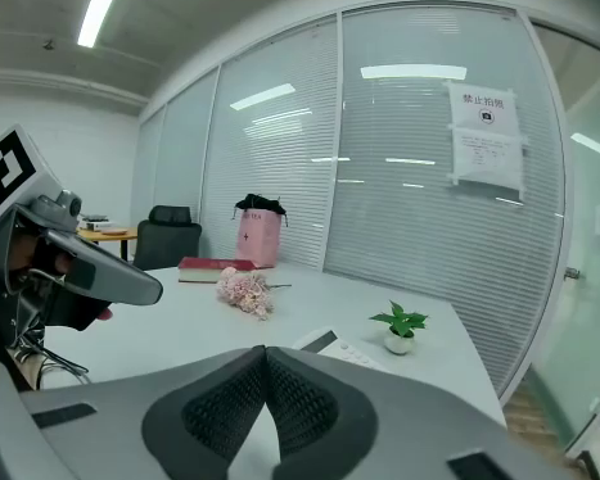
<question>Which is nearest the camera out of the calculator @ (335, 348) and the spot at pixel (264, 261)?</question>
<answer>the calculator @ (335, 348)</answer>
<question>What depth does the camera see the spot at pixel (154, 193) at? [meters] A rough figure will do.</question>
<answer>about 1.96 m</answer>
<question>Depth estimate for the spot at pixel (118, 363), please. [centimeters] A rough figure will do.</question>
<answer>about 18 cm</answer>
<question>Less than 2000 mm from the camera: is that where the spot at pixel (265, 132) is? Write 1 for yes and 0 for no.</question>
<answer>1</answer>
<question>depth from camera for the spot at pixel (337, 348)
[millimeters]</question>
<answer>about 319 mm</answer>
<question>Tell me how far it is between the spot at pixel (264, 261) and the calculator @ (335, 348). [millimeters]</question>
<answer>about 641 mm</answer>
